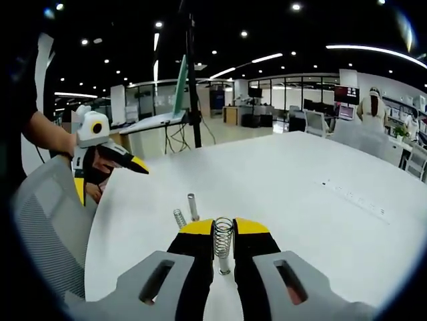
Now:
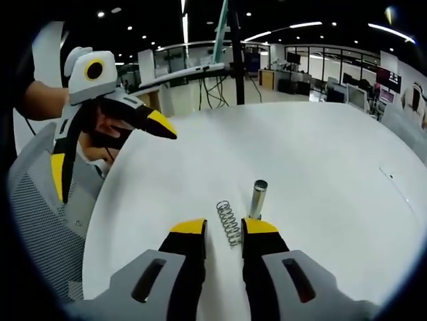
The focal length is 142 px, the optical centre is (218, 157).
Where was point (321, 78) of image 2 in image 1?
[283, 108]
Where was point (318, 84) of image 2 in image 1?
[281, 114]
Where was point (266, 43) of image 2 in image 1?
[230, 79]
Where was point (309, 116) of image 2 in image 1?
[253, 151]
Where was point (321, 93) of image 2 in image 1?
[284, 122]
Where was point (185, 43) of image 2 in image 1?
[154, 81]
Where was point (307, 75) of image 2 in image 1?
[270, 106]
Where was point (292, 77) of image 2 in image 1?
[255, 111]
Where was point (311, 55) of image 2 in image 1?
[273, 87]
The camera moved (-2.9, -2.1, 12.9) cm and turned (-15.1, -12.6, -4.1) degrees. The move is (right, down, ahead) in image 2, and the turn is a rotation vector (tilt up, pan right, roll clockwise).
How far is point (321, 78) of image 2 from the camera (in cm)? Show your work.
Same point in image 1: (283, 108)
Lens distortion: too large to triangulate
Depth by eye ≈ 381.0 cm
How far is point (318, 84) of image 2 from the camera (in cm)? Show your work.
Same point in image 1: (281, 114)
Lens distortion: too large to triangulate
Depth by eye ≈ 392.4 cm
